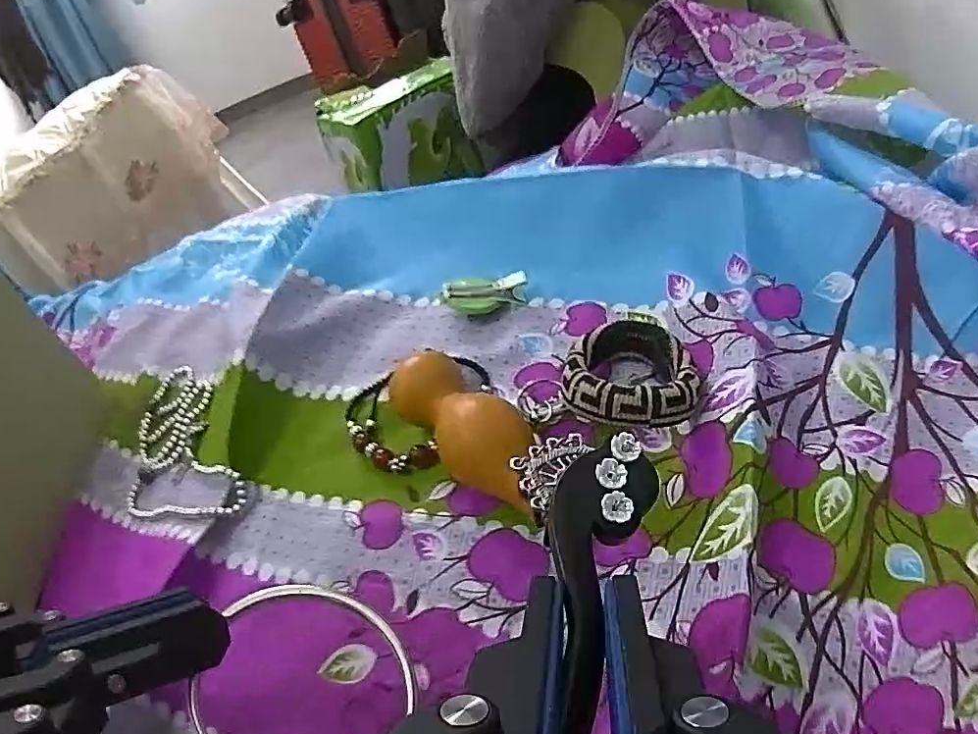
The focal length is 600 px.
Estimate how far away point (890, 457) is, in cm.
18.2
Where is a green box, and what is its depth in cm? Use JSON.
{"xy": [394, 127], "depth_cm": 62.6}
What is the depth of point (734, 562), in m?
0.157
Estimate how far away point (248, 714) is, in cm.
16.1
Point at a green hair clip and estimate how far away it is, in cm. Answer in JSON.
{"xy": [482, 294], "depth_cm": 24.1}
